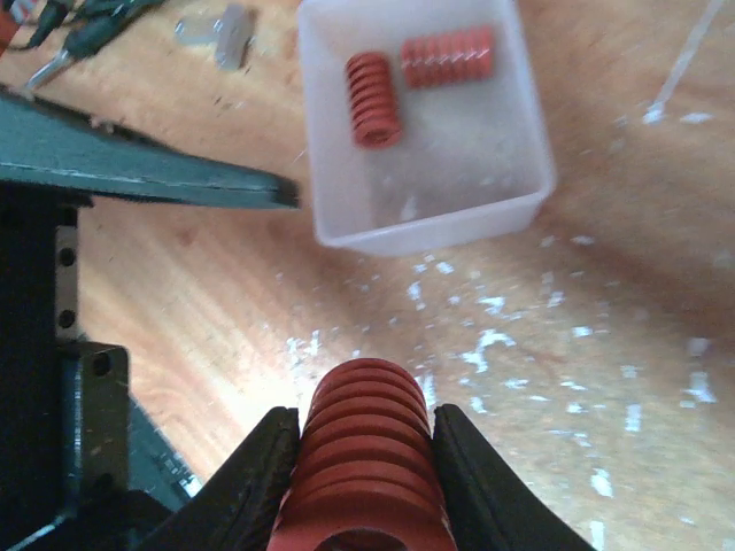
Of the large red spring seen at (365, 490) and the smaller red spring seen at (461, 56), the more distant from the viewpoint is the smaller red spring.
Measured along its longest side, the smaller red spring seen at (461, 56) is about 2.1 inches.
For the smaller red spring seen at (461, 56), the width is 1.1 inches.
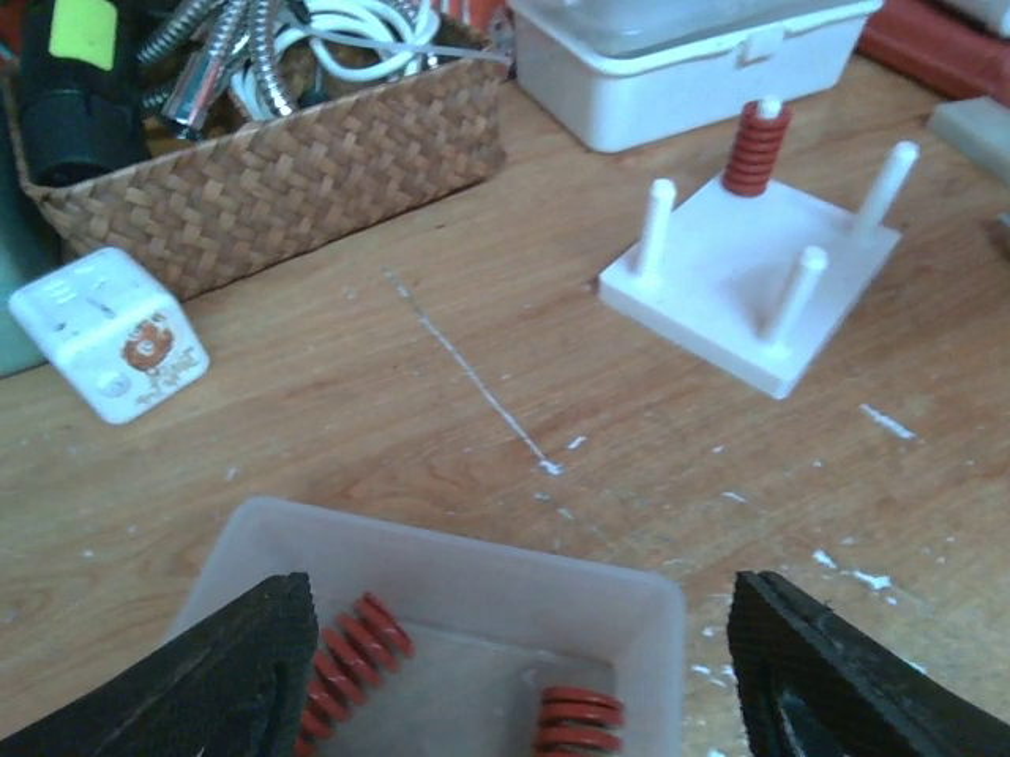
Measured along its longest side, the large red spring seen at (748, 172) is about 2.2 inches.
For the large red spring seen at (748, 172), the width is 1.1 inches.
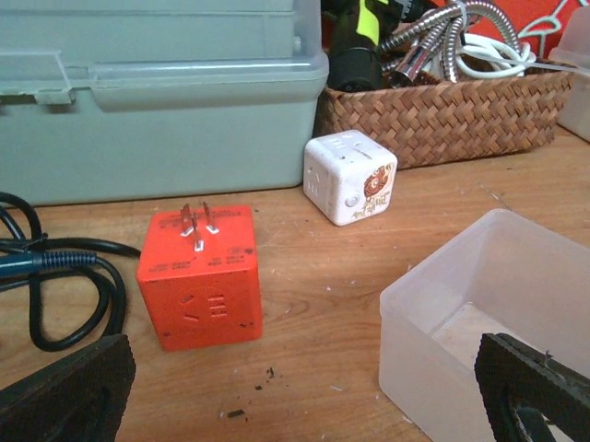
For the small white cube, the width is 3.0 inches.
